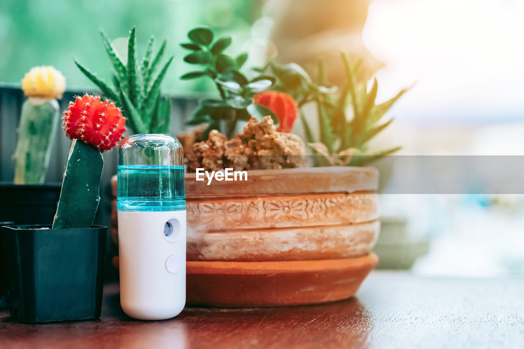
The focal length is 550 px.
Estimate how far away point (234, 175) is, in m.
0.369
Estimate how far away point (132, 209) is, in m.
0.335
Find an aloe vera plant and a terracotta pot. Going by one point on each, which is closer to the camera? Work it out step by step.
Aloe vera plant: pixel (346, 126), depth ≈ 44.4 cm
Terracotta pot: pixel (282, 215), depth ≈ 36.5 cm
Depths: 36.5 < 44.4
Answer: terracotta pot
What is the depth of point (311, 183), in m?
0.369
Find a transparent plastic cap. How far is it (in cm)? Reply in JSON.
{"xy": [150, 174], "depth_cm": 34.4}
